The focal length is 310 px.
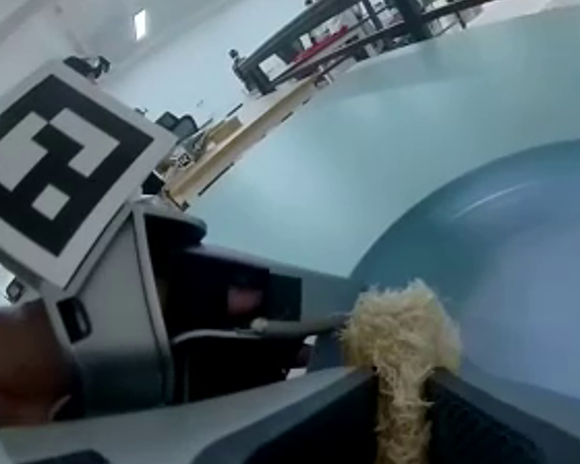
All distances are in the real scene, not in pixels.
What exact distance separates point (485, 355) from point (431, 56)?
59.5 centimetres

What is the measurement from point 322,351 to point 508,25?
64.1 cm

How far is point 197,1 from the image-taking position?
15.685 feet

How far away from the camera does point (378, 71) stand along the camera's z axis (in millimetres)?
657

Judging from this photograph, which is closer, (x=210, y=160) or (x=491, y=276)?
(x=491, y=276)

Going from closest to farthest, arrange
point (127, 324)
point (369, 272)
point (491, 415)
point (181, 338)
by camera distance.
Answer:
point (491, 415), point (127, 324), point (181, 338), point (369, 272)

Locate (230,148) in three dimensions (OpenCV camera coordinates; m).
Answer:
(-0.250, -0.338, 1.298)

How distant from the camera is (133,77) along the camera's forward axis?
5.110 m

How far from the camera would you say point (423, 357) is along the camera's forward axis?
95 millimetres

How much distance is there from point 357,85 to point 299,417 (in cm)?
72.3

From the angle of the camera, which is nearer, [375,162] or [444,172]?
[444,172]

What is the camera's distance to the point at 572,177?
0.422 feet

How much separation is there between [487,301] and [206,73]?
6.375 m

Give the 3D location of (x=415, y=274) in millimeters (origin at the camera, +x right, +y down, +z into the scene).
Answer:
(74, 27, 176)

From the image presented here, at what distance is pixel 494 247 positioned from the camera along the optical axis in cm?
15.2

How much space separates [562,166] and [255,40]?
21.191ft

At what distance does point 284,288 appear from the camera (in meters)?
0.136

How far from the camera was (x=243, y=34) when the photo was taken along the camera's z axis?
210.72 inches

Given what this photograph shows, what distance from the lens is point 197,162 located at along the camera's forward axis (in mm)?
1384

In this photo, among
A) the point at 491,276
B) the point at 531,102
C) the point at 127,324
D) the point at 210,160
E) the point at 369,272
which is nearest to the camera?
the point at 127,324

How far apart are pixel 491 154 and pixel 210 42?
628.8cm

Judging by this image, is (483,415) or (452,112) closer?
(483,415)

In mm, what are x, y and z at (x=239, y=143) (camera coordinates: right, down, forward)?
(-219, -359, 1307)
